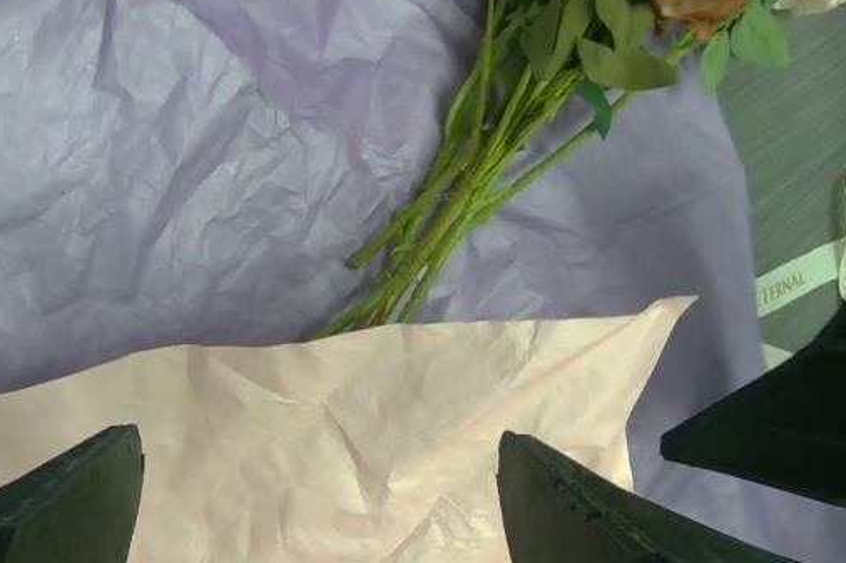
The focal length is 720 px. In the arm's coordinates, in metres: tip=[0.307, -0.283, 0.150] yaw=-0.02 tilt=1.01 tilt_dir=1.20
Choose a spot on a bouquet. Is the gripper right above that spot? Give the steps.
Bouquet: at (582, 4)
Spot straight below the gripper: (156, 417)
Gap right in the image ≈ 0.156 m
Gap up in the image ≈ 0.164 m
Image right, in the arm's axes = (cos(yaw), sin(yaw)) = (cos(-0.02), sin(-0.02)) = (1.000, -0.020)
Image up, in the arm's axes = (-sin(yaw), cos(yaw)) = (0.020, 1.000)
Move = gap right × image right + gap up × image up = 0.156 × (1.000, -0.020) + 0.164 × (0.020, 1.000) = (0.159, 0.161) m
Target = tip + move = (0.307, -0.283) + (0.159, 0.161) = (0.466, -0.122) m
Distance to move = √(0.159² + 0.161²) = 0.226 m
Lined up (within 0.02 m)? 0.226 ≥ 0.02, so no
